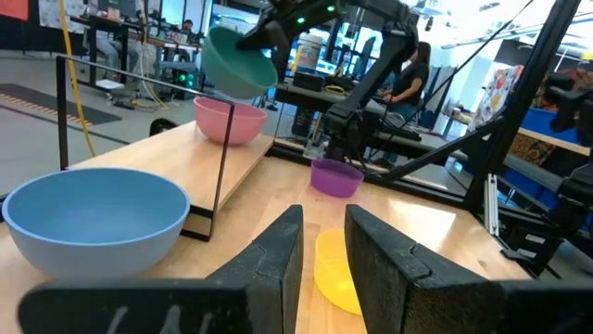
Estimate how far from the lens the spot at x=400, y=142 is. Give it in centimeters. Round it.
roughly 107 cm
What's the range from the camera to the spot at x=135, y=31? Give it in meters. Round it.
roughly 3.87 m
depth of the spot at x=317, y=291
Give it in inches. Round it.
roughly 13 in
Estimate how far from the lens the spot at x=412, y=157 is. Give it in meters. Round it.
roughly 1.09 m
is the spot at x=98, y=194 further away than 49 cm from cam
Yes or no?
no
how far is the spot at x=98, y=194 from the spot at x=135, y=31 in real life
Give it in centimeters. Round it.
roughly 442 cm
